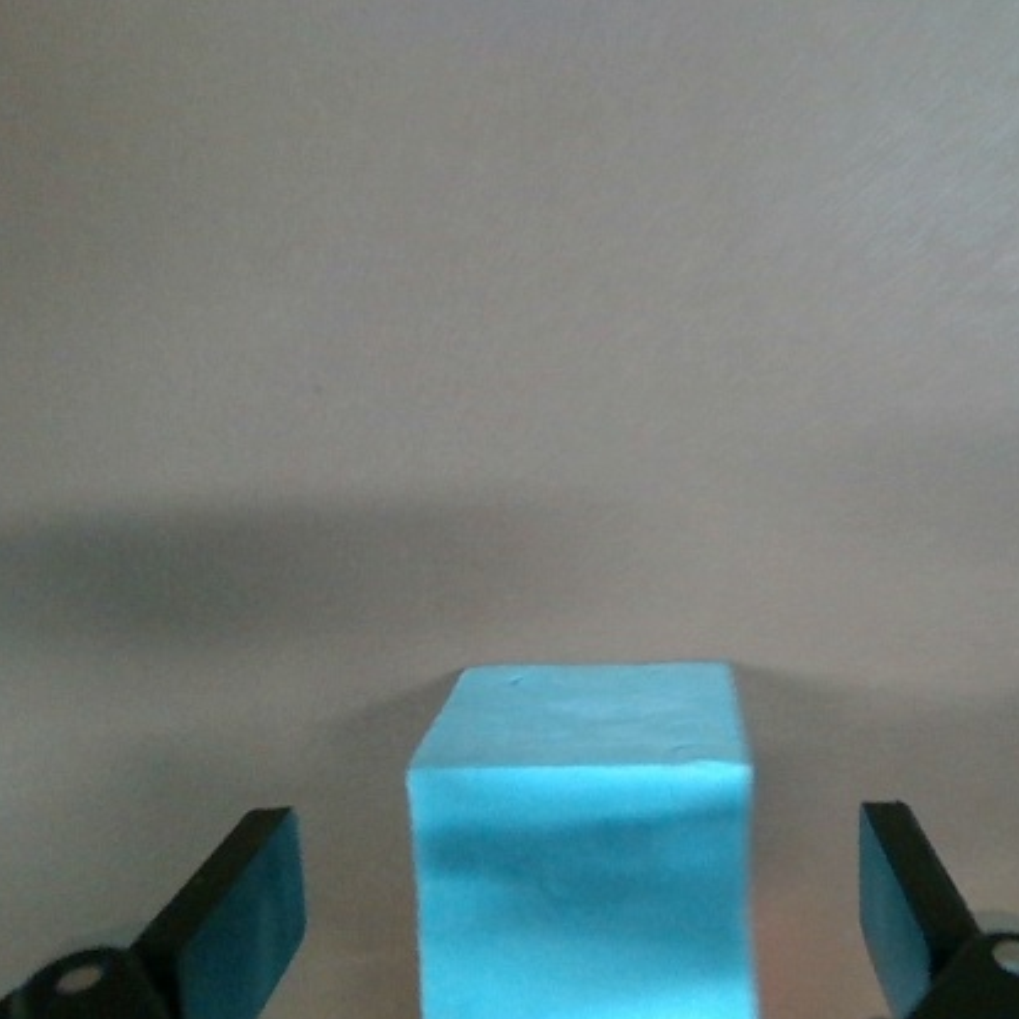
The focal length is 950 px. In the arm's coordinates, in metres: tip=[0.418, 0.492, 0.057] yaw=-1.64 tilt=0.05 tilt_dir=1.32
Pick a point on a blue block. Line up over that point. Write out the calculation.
Blue block: at (573, 860)
Where the gripper would land: (583, 818)
Error right in the picture ≈ -0.002 m
Error up in the picture ≈ -0.006 m
Picture right, in the arm's axes = (cos(yaw), sin(yaw)) = (cos(-1.64), sin(-1.64)) = (-0.069, -0.998)
Picture up, in the arm's axes = (-sin(yaw), cos(yaw)) = (0.998, -0.069)
Move = error right · picture right + error up · picture up = -0.002 · (-0.069, -0.998) + (-0.006) · (0.998, -0.069) = (-0.006, 0.002) m
Target = tip + move = (0.418, 0.492) + (-0.006, 0.002) = (0.412, 0.494) m
Distance to move = √((-0.006)² + 0.002²) = 0.006 m
Lined up before the move (within 0.02 m)? 0.006 < 0.02, so yes
